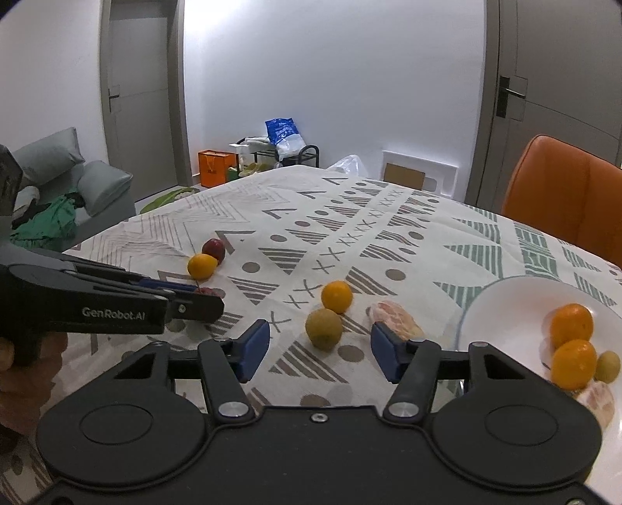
camera to the spot at pixel (200, 198) distance pls 0.42 m
How far is the spot at pixel (325, 11) from the spot at pixel (516, 202)? 1.72 m
Would you say the spot at pixel (188, 237) is behind the spot at pixel (516, 202), depth-wise, from the camera's view? nope
Tell me: the spot at pixel (231, 103) or the spot at pixel (325, 11), which is nearer the camera? the spot at pixel (325, 11)
Which of the spot at pixel (199, 60) and the spot at pixel (455, 96) is at the greater distance from the camera? the spot at pixel (199, 60)
